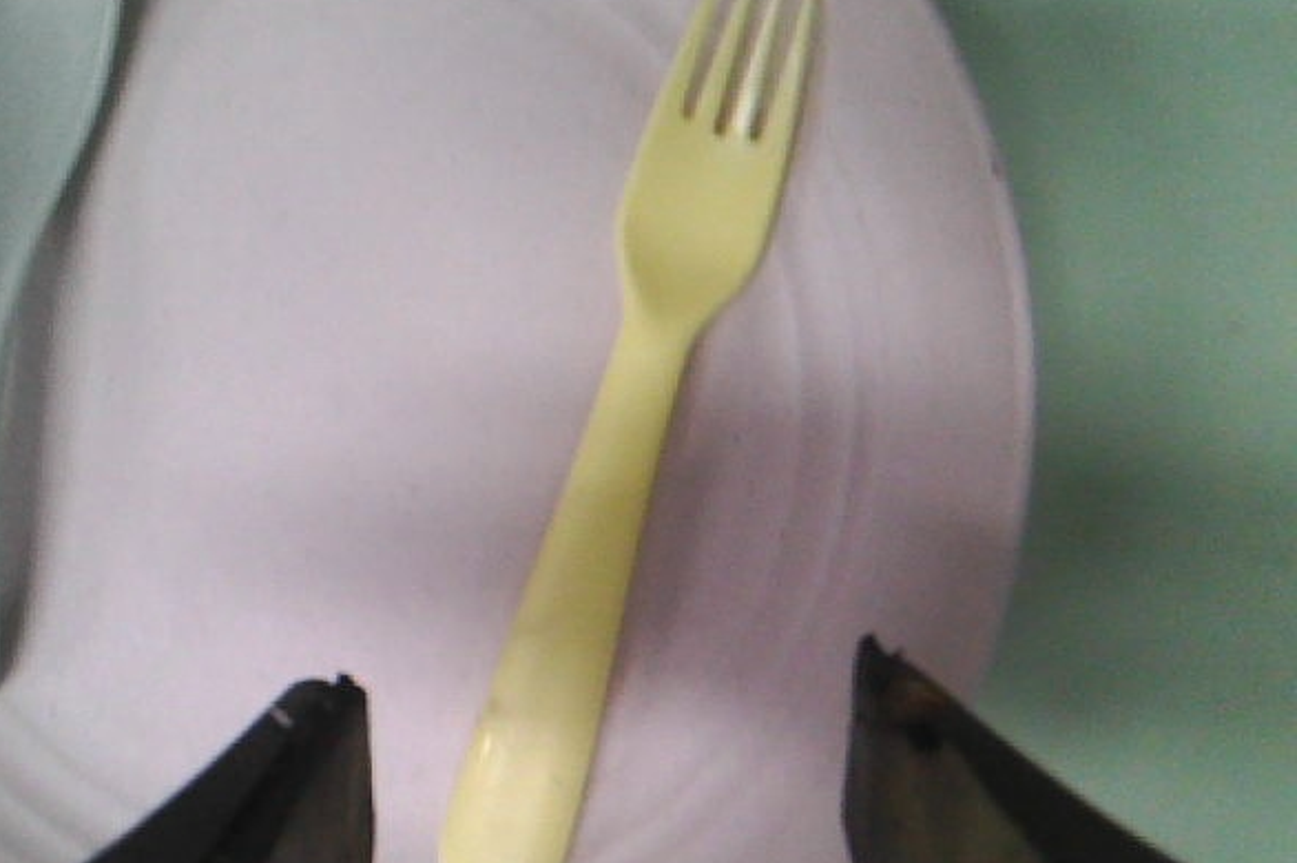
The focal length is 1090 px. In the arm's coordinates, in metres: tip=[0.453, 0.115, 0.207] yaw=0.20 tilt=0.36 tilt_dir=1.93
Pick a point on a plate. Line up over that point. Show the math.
Plate: pixel (315, 335)
Going straight down, the gripper lands at: (633, 632)
Gap right in the picture ~ -0.055 m
Gap up in the picture ~ 0.055 m
Picture right, in the arm's axes = (cos(yaw), sin(yaw)) = (cos(0.20), sin(0.20)) = (0.980, 0.199)
Picture up, in the arm's axes = (-sin(yaw), cos(yaw)) = (-0.199, 0.980)
Move = gap right * picture right + gap up * picture up = -0.055 * (0.980, 0.199) + 0.055 * (-0.199, 0.980) = (-0.065, 0.043) m
Target = tip + move = (0.453, 0.115) + (-0.065, 0.043) = (0.388, 0.158) m
Distance to move = sqrt((-0.065)**2 + 0.043**2) = 0.078 m
Lined up to begin with (within 0.02 m)? 0.078 >= 0.02, so no
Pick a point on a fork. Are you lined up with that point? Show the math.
Fork: pixel (700, 204)
Going straight down, the gripper lands at: (633, 632)
Gap right in the picture ~ 0.013 m
Gap up in the picture ~ 0.075 m
Picture right, in the arm's axes = (cos(yaw), sin(yaw)) = (cos(0.20), sin(0.20)) = (0.980, 0.199)
Picture up, in the arm's axes = (-sin(yaw), cos(yaw)) = (-0.199, 0.980)
Move = gap right * picture right + gap up * picture up = 0.013 * (0.980, 0.199) + 0.075 * (-0.199, 0.980) = (-0.002, 0.076) m
Target = tip + move = (0.453, 0.115) + (-0.002, 0.076) = (0.451, 0.191) m
Distance to move = sqrt((-0.002)**2 + 0.076**2) = 0.076 m
Lined up (within 0.02 m)? 0.076 >= 0.02, so no
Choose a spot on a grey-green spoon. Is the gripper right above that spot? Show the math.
Grey-green spoon: pixel (5, 32)
Going straight down, the gripper lands at: (633, 632)
Gap right in the picture ~ -0.102 m
Gap up in the picture ~ 0.105 m
Picture right, in the arm's axes = (cos(yaw), sin(yaw)) = (cos(0.20), sin(0.20)) = (0.980, 0.199)
Picture up, in the arm's axes = (-sin(yaw), cos(yaw)) = (-0.199, 0.980)
Move = gap right * picture right + gap up * picture up = -0.102 * (0.980, 0.199) + 0.105 * (-0.199, 0.980) = (-0.121, 0.083) m
Target = tip + move = (0.453, 0.115) + (-0.121, 0.083) = (0.332, 0.198) m
Distance to move = sqrt((-0.121)**2 + 0.083**2) = 0.147 m
Lined up (within 0.02 m)? 0.147 >= 0.02, so no
